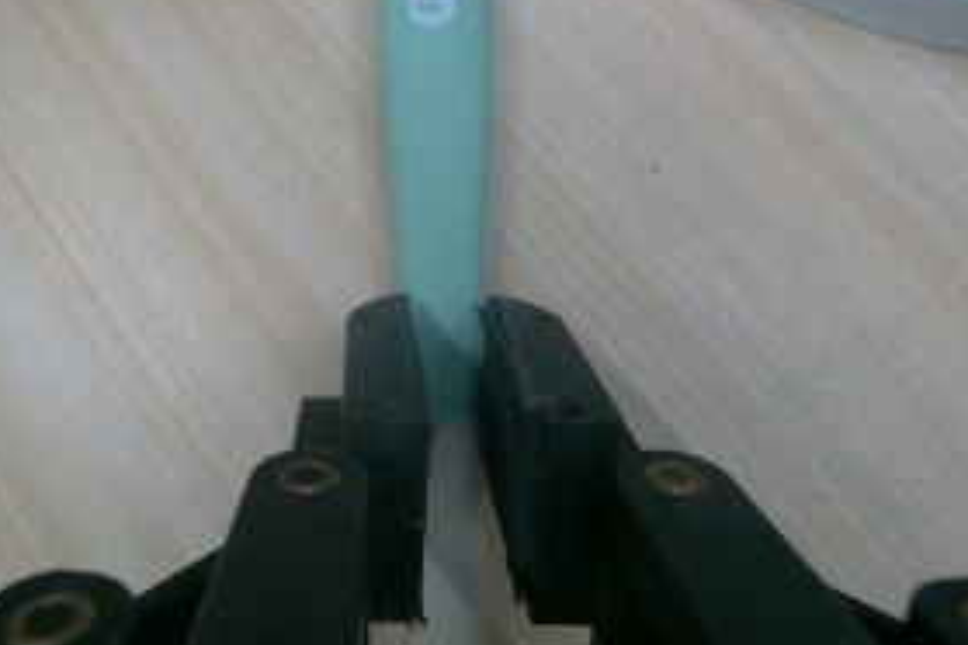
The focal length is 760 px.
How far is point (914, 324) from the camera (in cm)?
11.4
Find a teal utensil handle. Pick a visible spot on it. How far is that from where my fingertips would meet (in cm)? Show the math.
Where the fingertips would meet: at (439, 369), depth ≈ 11.2 cm
Teal utensil handle: at (445, 168), depth ≈ 9.5 cm
Ahead = object depth - fingertip depth = 9.5 - 11.2 = -1.7 cm
Right of the fingertips ≈ -0.1 cm
Down from the fingertips ≈ -2.7 cm
Straight-line distance = √(ahead² + right² + down²) = √((-1.7)² + (-0.1)² + (-2.7)²) = 3.2 cm
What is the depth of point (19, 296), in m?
0.123
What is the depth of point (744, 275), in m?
0.117
